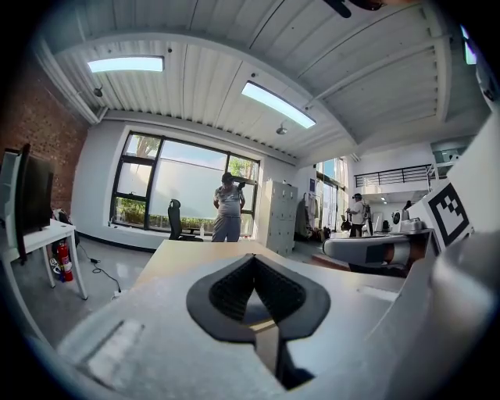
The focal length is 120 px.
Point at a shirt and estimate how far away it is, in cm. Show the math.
Pixel: (228, 200)
Edge pixels: (229, 191), (229, 216)
Span in pixels = 216 − 191 = 25 px
Actual span ≈ 39.5 cm
Depth = focal length × actual span / span in pixels = 120 × 39.5 / 25 = 189.6 cm
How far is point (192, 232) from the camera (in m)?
2.110
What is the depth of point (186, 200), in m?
2.502
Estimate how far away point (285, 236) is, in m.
2.746
